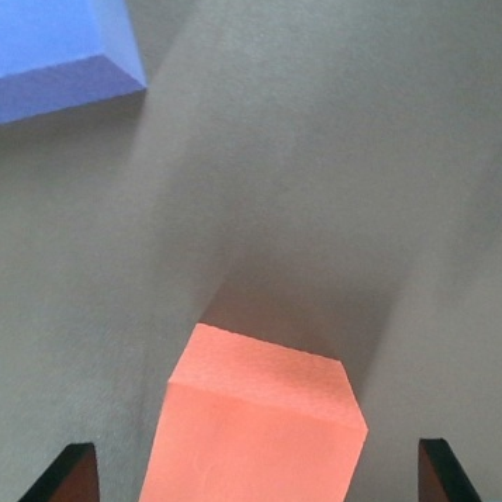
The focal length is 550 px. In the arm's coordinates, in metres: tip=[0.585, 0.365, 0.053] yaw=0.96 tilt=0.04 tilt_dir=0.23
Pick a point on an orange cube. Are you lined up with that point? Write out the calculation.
Orange cube: at (246, 475)
Spot straight below the gripper: (258, 450)
Offset right in the picture ≈ -0.003 m
Offset up in the picture ≈ -0.007 m
Picture right, in the arm's axes = (cos(yaw), sin(yaw)) = (cos(0.96), sin(0.96)) = (0.574, 0.819)
Picture up, in the arm's axes = (-sin(yaw), cos(yaw)) = (-0.819, 0.574)
Move = offset right · picture right + offset up · picture up = -0.003 · (0.574, 0.819) + (-0.007) · (-0.819, 0.574) = (0.004, -0.006) m
New position = tip + move = (0.585, 0.365) + (0.004, -0.006) = (0.589, 0.359) m
Length of the move = √(0.004² + (-0.006)²) = 0.007 m
Lined up (within 0.02 m)? 0.007 < 0.02, so yes
